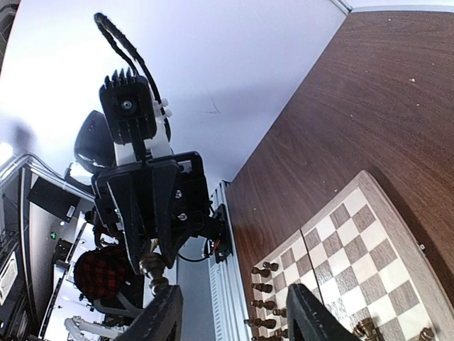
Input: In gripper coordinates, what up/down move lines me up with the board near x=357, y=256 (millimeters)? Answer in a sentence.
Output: It's 123 millimetres down.
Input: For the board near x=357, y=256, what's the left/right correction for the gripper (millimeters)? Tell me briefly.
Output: Just about 161 millimetres right.
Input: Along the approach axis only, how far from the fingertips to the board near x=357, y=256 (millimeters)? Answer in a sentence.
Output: I'd say 138 millimetres.
